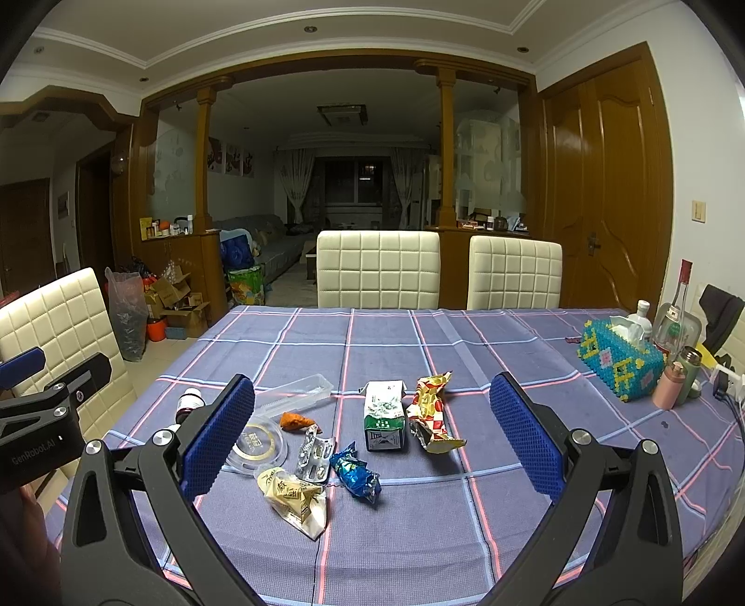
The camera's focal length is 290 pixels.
(1) How wide should I open the fingers to get around the green-and-white carton? A rough figure will do.
Solution: 5cm
(2) Based on this photo, what's the distance between the red-gold wrapper @ <431, 413> and the green-and-white carton @ <383, 415>? A rough figure will do.
Solution: 6cm
(3) Is it the red-gold wrapper @ <431, 413> or the blue foil wrapper @ <356, 473> that's farther from the camera?
Solution: The red-gold wrapper
(4) Find the distance between the blister pack @ <314, 455> and the blue foil wrapper @ <356, 473>. A rough figure will do.
Solution: 8cm
